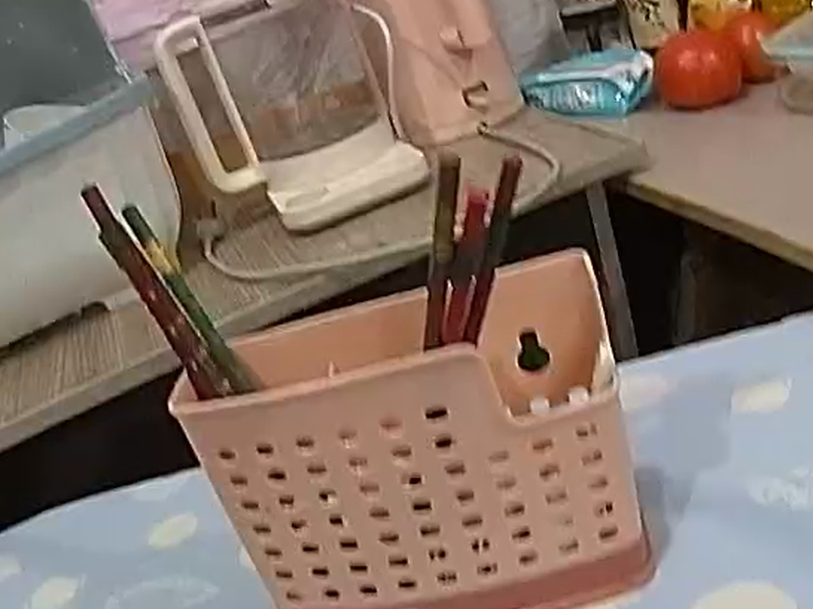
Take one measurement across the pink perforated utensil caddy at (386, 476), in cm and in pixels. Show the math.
Physical size: about 17.8 cm
Opposite edges: (230, 517), (623, 415)
Size in pixels = sqrt((623 - 230)^2 + (517 - 415)^2) = 406 px
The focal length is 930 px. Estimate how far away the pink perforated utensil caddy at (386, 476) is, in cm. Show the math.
Distance = focal length * physical size / size in pixels = 930 * 17.8 / 406 = 40.8 cm
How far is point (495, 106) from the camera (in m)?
0.884
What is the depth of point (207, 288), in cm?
76.4
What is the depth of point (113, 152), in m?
0.720
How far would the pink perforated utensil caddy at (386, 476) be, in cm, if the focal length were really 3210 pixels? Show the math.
Distance = focal length * physical size / size in pixels = 3210 * 17.8 / 406 = 140.7 cm
